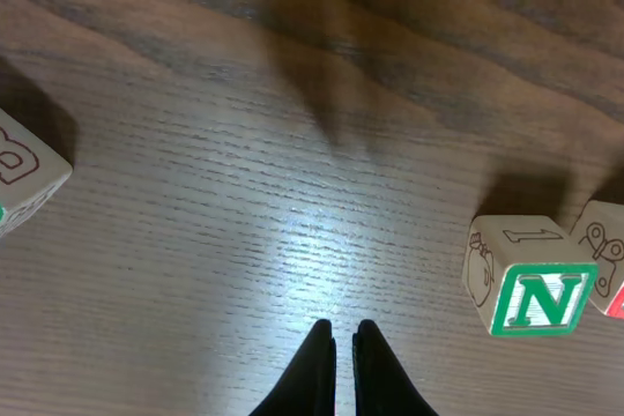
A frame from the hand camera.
Operator: How far away from the viewer does the block at <529, 272> sit? (Unit: inches)
Robot: It's about 4.5 in away.
Operator: Does the block at <529, 272> measure less than 0.9 in from side to side? (Y/N)
Robot: N
